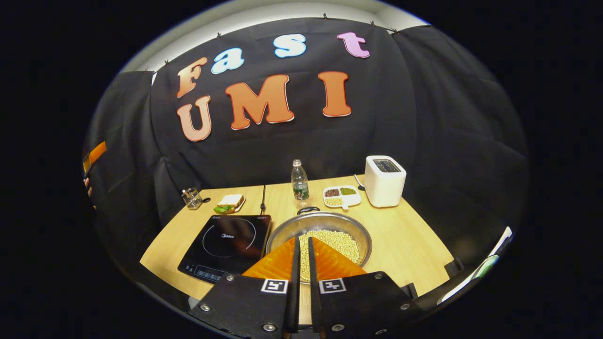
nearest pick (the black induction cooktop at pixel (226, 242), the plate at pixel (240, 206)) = the black induction cooktop
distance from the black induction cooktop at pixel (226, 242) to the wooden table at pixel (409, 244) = 21.7 in
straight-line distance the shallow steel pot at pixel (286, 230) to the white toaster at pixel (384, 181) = 14.7 in
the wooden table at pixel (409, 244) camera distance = 12.3 in
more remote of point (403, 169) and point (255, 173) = point (255, 173)
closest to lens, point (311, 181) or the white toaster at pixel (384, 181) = the white toaster at pixel (384, 181)
